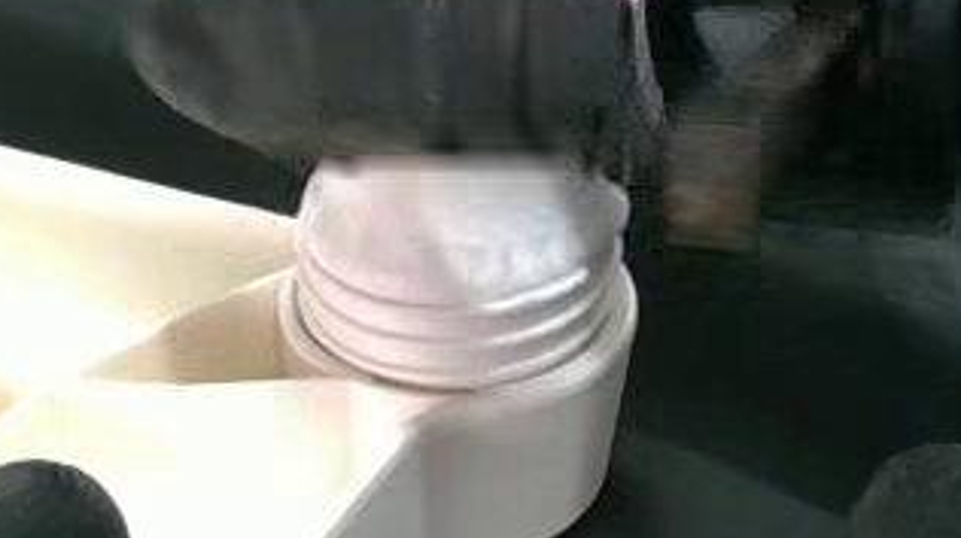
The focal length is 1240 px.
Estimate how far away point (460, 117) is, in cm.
12.6
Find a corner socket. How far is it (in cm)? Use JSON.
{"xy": [512, 399], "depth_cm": 16.1}
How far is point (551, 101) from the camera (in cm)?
11.9
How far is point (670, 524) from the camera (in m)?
0.19
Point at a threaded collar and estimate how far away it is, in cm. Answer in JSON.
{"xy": [451, 296], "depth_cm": 15.2}
